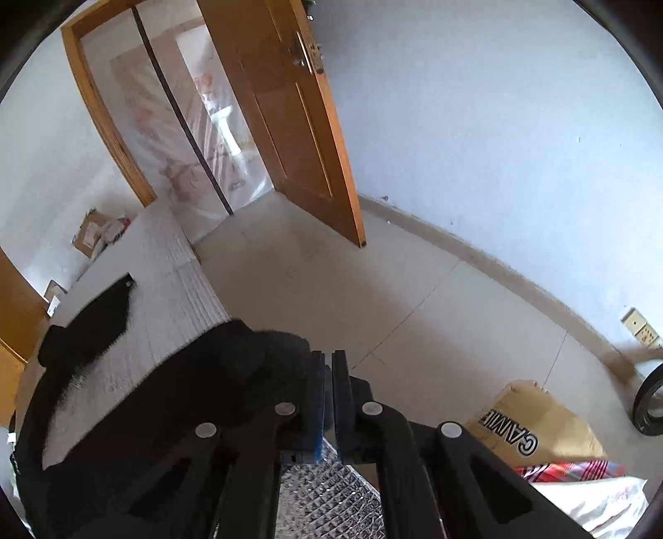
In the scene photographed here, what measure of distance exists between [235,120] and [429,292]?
1667 mm

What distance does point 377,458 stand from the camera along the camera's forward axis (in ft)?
0.186

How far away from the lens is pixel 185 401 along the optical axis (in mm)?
138

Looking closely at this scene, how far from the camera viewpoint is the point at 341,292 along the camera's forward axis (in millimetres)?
1092

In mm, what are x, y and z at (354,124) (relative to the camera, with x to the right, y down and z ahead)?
(118, -759, 986)

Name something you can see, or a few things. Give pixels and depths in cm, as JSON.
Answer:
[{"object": "orange door", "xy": [290, 136], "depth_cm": 107.9}]

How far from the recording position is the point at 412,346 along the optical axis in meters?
0.860

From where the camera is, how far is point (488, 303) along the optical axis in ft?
2.845

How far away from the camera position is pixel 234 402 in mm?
139

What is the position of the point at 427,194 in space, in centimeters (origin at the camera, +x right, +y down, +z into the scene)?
(42.0, -40.9, 97.6)

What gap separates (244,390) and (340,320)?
34.07 inches

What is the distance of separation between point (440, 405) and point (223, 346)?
76.4cm

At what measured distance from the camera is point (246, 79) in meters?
0.983

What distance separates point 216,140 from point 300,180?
2.465 feet

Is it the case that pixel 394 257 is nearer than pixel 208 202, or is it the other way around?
pixel 394 257

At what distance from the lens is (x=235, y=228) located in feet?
5.510

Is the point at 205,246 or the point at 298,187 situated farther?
the point at 205,246

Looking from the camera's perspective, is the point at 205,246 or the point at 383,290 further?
the point at 205,246
